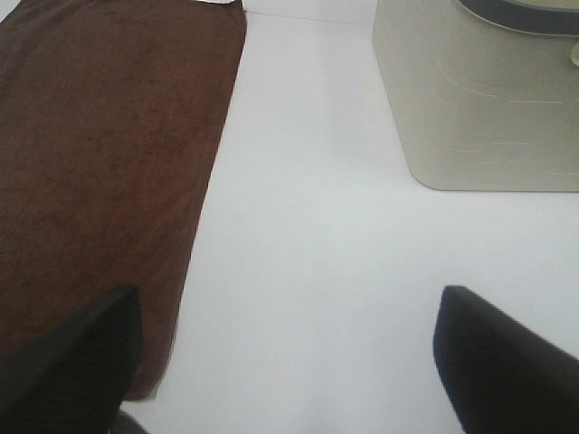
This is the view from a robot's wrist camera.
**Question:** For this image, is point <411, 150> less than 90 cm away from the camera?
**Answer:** yes

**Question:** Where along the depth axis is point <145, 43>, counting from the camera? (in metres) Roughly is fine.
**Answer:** 0.59 m

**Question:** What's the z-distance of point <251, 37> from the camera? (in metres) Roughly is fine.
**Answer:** 0.62 m

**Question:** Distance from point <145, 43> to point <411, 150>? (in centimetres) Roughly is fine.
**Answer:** 37 cm

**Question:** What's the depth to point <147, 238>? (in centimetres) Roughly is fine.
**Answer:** 40 cm

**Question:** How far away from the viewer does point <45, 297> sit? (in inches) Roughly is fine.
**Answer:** 14 in

